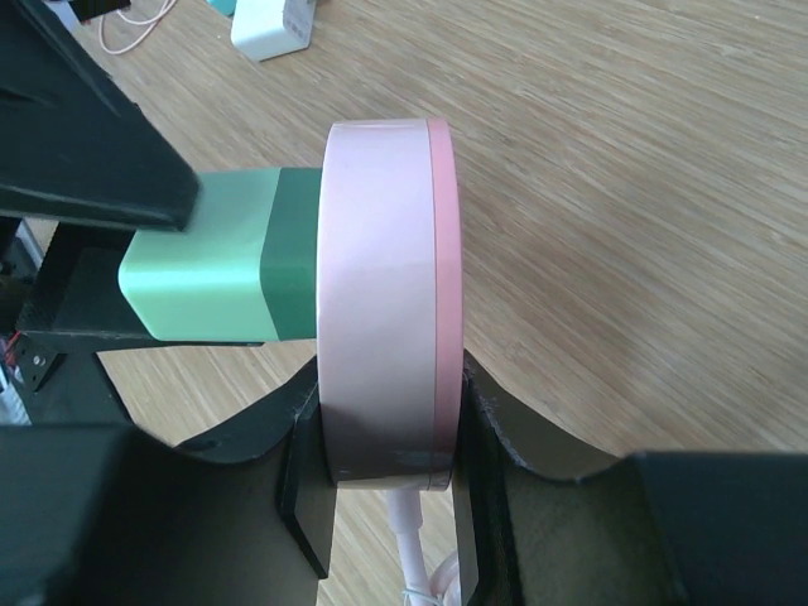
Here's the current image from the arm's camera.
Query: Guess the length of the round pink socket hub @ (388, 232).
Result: Roughly 3.3 inches.
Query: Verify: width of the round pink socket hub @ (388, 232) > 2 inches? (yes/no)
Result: No.
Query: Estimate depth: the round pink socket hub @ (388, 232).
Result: Roughly 3.7 inches.
